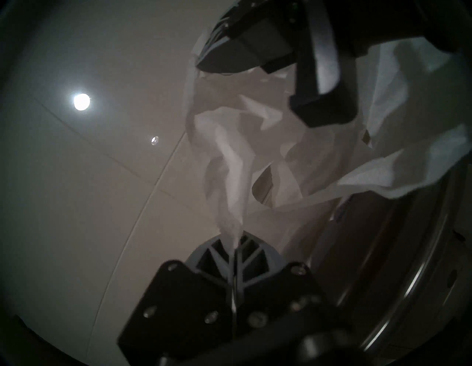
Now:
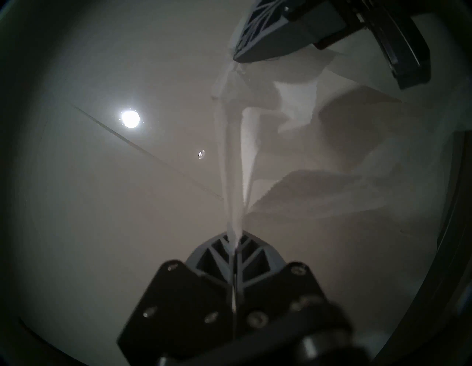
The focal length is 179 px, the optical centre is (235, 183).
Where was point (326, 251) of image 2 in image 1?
[172, 191]
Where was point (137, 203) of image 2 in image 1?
[66, 166]
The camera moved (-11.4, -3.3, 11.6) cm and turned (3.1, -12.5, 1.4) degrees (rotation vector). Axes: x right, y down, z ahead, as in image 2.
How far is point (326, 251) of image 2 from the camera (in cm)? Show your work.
In image 1: (172, 191)
Lens distortion: small
Without the rotation = (172, 191) rotated by (-3.1, 12.5, -1.4) degrees = (214, 201)
Disparity in x = 214 - 326 = -112 px
Pixels from centre = 214 - 235 = -21 px
Depth = (focal length * move right - pixels from centre * move ahead) / disparity = (179 * (-11.4) - (-21) * 11.6) / (-112) = (-2040.6 - (-243.6)) / (-112) = -1797 / (-112) = 16.0 cm
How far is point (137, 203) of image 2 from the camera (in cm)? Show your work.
In image 1: (66, 166)
Lens distortion: too large to triangulate
Depth ≈ 21.9 cm
